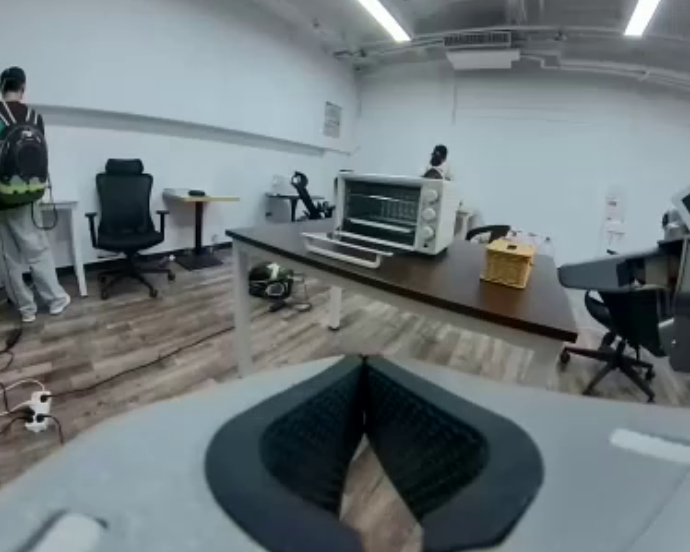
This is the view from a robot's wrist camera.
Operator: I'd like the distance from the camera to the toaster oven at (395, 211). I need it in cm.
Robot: 120.6 centimetres.
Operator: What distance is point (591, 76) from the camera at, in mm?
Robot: 2376 millimetres.
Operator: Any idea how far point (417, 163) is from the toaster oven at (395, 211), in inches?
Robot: 136.8 inches.
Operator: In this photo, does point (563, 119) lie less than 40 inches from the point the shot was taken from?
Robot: No.
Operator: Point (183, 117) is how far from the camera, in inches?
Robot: 90.7 inches.
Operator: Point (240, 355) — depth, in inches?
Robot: 52.3 inches.
